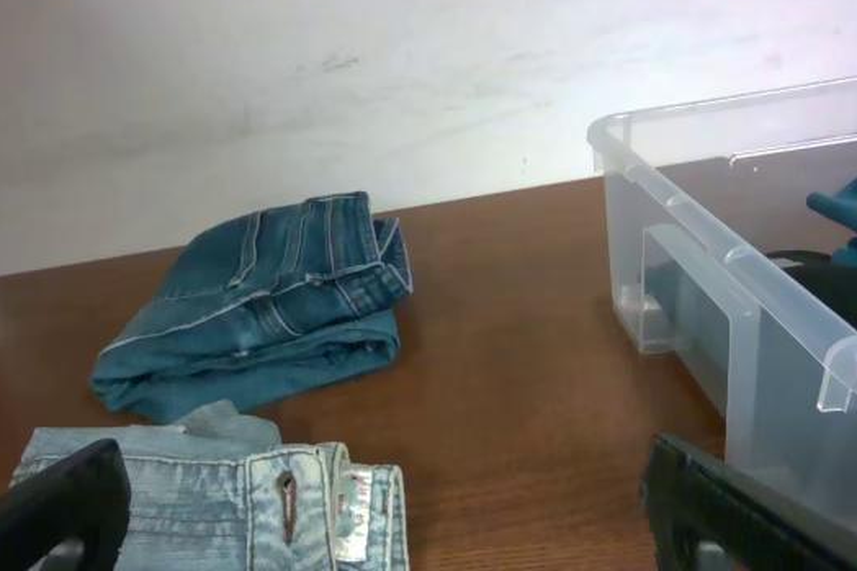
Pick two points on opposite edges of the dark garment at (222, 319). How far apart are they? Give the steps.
True size: about 23.7 cm
Endpoints: (99, 359), (407, 261)
Size in pixels = sqrt((407 - 99)^2 + (359 - 261)^2) = 323 px
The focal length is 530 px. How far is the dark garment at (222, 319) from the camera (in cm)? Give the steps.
Distance = focal length * true size / size in pixels = 530 * 23.7 / 323 = 38.9 cm
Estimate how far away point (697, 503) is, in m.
0.08
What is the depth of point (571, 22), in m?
0.54
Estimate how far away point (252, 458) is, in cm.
25.6
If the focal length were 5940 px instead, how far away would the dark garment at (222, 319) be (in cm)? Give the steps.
Distance = focal length * true size / size in pixels = 5940 * 23.7 / 323 = 435.8 cm
